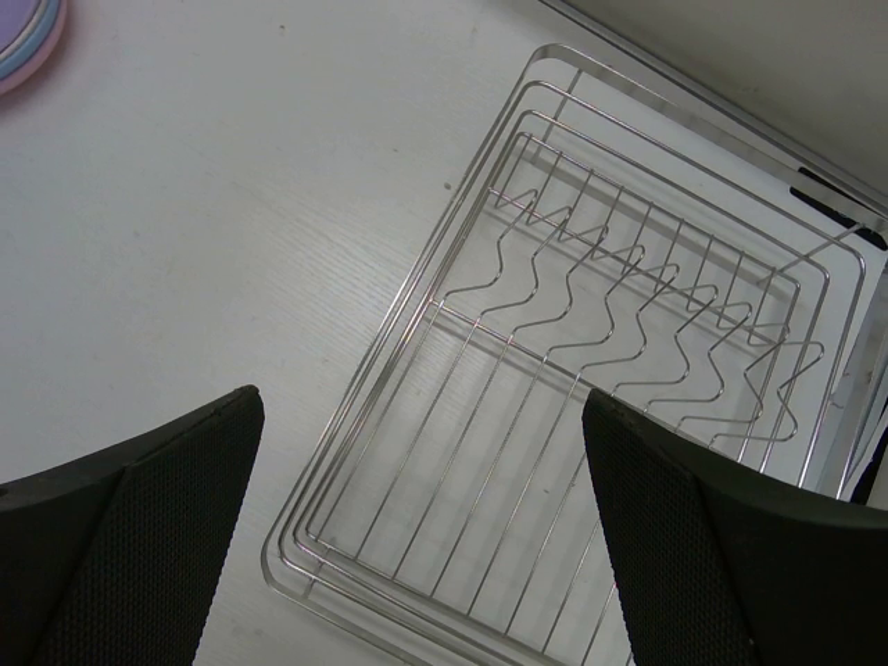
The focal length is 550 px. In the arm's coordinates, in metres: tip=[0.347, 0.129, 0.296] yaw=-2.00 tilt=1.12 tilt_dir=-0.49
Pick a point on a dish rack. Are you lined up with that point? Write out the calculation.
Dish rack: at (593, 257)
Where the gripper would land if lowered vertically: (393, 445)
Offset right in the image ≈ 0.167 m
Offset up in the image ≈ 0.160 m
Image right, in the arm's axes = (cos(yaw), sin(yaw)) = (cos(-2.00), sin(-2.00)) = (-0.416, -0.909)
Image up, in the arm's axes = (-sin(yaw), cos(yaw)) = (0.909, -0.416)
Move = offset right * image right + offset up * image up = 0.167 * (-0.416, -0.909) + 0.160 * (0.909, -0.416) = (0.076, -0.218) m
New position = tip + move = (0.347, 0.129) + (0.076, -0.218) = (0.423, -0.089) m
Length of the move = sqrt(0.076^2 + (-0.218)^2) = 0.231 m
Lined up (within 0.02 m)? 0.231 >= 0.02, so no
